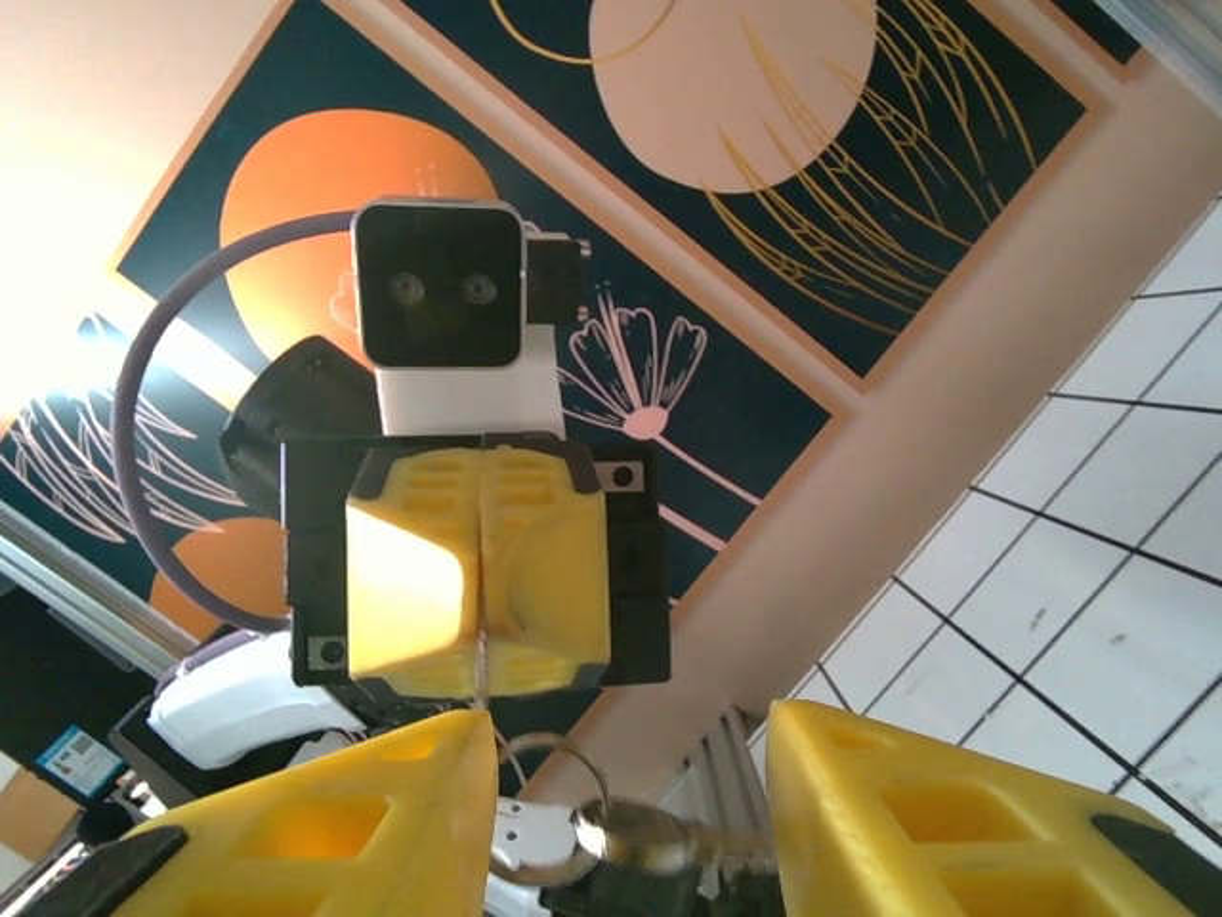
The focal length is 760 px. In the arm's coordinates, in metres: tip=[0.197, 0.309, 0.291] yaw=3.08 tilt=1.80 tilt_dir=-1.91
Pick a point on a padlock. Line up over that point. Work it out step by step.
Padlock: pixel (621, 837)
Where the gripper would land: below the image
Offset right in the image ≈ -0.158 m
Offset up in the image ≈ 0.309 m
Image right, in the arm's axes = (cos(yaw), sin(yaw)) = (cos(3.08), sin(3.08)) = (-0.998, 0.062)
Image up, in the arm's axes = (-sin(yaw), cos(yaw)) = (-0.062, -0.998)
Move = offset right * image right + offset up * image up = -0.158 * (-0.998, 0.062) + 0.309 * (-0.062, -0.998) = (0.139, -0.318) m
Goal = tip + move = (0.197, 0.309) + (0.139, -0.318) = (0.336, -0.009) m
Length of the move = sqrt(0.139^2 + (-0.318)^2) = 0.347 m
Lined up to begin with (within 0.02 m)? 0.347 >= 0.02, so no
